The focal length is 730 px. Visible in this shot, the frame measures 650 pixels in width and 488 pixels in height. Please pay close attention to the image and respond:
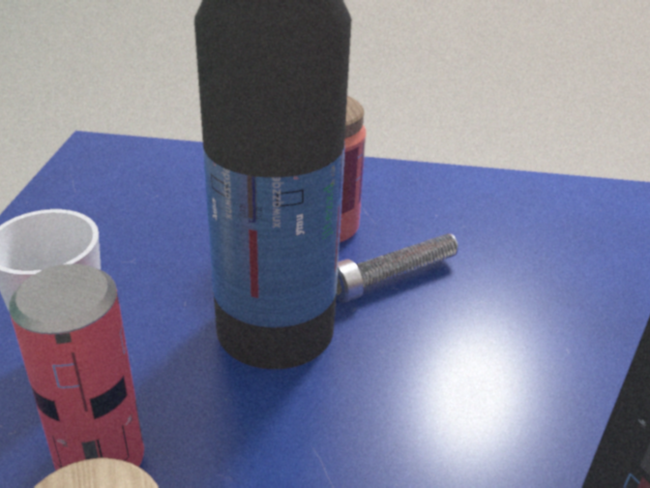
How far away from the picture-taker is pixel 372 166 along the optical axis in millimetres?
740

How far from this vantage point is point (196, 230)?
637mm

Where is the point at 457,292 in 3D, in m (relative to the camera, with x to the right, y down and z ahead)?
(0.104, 0.039, 0.581)

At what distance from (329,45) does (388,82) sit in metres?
2.485

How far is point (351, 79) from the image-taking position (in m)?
2.815

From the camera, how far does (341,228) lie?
2.012 feet

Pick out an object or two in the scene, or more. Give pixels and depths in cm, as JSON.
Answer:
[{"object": "can", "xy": [78, 364], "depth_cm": 35.5}, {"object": "bolt", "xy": [391, 265], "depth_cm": 57.1}]

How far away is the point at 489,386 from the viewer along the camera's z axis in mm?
501

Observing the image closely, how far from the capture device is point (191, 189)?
69.3 cm

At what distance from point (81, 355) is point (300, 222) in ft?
0.495

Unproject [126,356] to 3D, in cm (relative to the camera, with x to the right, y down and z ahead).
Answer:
(-10.7, 6.1, 38.7)

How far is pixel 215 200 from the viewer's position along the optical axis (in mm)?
443

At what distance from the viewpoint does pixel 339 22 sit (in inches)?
15.23

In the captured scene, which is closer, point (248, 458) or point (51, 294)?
point (51, 294)

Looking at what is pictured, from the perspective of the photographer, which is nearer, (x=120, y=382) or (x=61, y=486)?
(x=61, y=486)

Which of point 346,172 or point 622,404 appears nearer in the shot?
point 622,404

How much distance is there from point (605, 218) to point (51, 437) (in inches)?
20.12

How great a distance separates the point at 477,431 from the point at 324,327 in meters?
0.121
